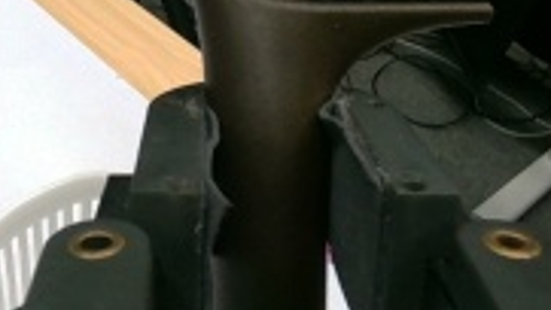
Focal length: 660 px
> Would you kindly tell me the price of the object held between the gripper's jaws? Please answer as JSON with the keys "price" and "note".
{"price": null, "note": "The price can't be told from the photo."}
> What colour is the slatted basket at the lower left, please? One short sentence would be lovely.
The slatted basket is white.
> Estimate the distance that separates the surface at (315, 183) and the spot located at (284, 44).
Best guess: 0.8 inches.
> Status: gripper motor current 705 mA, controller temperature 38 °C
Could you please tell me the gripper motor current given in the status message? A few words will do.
It is 705 mA.
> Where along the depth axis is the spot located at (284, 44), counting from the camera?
3.1 inches or so.
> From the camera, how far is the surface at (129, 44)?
Close to 20.1 inches.
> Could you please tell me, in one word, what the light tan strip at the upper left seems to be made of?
Wood
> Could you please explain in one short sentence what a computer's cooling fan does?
A cooling fan moves air to carry heat away from the computer's components.
